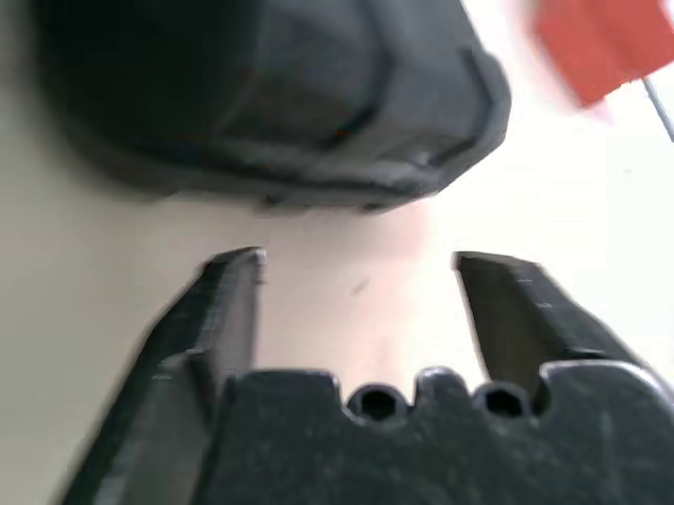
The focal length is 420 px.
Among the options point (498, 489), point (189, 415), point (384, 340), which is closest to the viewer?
point (498, 489)

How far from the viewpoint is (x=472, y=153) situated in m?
0.17

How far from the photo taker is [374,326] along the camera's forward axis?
0.470 ft

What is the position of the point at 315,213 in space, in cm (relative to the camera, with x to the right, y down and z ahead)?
(-0.6, -1.2, 14.8)

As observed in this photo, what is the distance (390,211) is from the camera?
0.17m

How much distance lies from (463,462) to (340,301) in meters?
0.09

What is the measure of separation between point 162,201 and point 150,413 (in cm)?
7.3

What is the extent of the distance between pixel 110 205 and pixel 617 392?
112mm

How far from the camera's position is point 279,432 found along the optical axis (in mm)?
49

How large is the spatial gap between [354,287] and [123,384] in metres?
0.09

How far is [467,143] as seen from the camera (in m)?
0.16

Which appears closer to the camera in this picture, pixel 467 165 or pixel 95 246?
pixel 95 246

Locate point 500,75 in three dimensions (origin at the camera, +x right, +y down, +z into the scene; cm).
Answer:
(7.3, -7.6, 18.4)

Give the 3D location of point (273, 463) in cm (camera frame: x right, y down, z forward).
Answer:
(-0.7, 2.4, 4.6)

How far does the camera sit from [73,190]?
10.4 cm

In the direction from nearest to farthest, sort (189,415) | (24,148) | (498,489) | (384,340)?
(498,489) → (189,415) → (24,148) → (384,340)

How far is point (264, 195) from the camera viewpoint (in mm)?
134

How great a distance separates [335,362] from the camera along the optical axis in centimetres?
12.6

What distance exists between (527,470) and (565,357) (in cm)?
2.5

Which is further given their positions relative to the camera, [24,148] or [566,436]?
[24,148]

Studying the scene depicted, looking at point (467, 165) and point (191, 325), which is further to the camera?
point (467, 165)

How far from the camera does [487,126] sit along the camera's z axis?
164 mm
